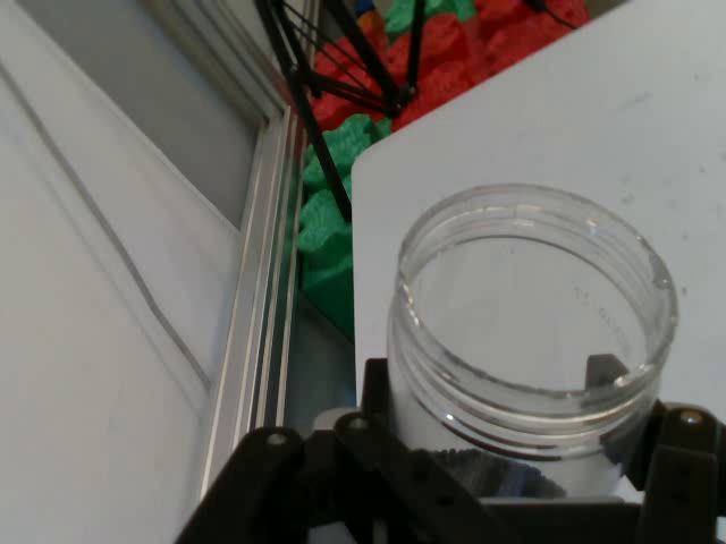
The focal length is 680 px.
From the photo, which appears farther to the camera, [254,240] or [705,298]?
[254,240]

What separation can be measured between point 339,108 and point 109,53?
1.127 ft

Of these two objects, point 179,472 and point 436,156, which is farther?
point 436,156

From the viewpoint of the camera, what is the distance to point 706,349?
16.66 inches

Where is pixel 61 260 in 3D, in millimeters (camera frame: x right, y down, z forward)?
(-275, -11, 631)

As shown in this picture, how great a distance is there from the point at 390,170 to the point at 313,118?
115mm

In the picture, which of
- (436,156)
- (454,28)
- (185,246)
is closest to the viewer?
(436,156)

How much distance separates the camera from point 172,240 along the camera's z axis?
789 mm

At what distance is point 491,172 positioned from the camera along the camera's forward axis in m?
0.66

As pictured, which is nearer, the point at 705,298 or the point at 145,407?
the point at 705,298

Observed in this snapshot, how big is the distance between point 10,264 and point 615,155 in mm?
514

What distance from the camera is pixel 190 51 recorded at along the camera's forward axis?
0.99 meters

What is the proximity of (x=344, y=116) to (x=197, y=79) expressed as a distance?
0.711 ft

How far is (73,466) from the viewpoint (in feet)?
1.82

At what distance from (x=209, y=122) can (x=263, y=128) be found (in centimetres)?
11.2

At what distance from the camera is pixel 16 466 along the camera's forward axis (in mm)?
511

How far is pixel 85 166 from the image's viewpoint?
71.1 cm

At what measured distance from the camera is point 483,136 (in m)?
0.70

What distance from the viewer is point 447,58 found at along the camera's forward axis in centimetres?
97.6

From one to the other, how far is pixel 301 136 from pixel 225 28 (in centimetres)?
18.8

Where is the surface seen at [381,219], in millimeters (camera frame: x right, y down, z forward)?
(19, -55, 706)

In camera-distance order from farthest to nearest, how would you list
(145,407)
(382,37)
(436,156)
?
(382,37)
(436,156)
(145,407)

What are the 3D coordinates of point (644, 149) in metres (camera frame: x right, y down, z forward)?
(0.229, -0.101, 0.564)
